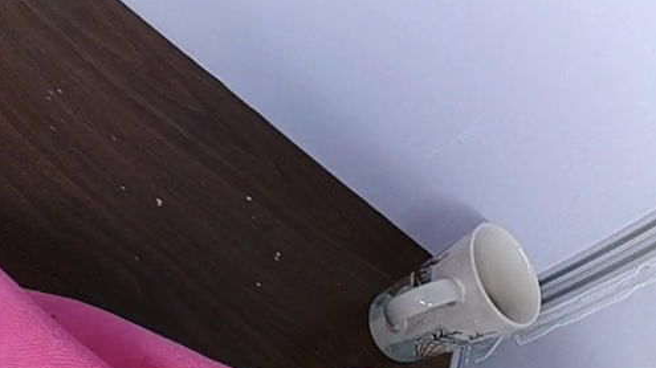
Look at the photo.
Input: Sanity check: how long is the cream mug at x=471, y=295 really in centimetres? Answer in a sentence.
Output: The span of the cream mug at x=471, y=295 along its longest direction is 15.5 cm.
Input: At what distance from the camera does the cream mug at x=471, y=295 appear in centimetres? Answer in a sentence.
Output: The cream mug at x=471, y=295 sits 31.7 cm from the camera.
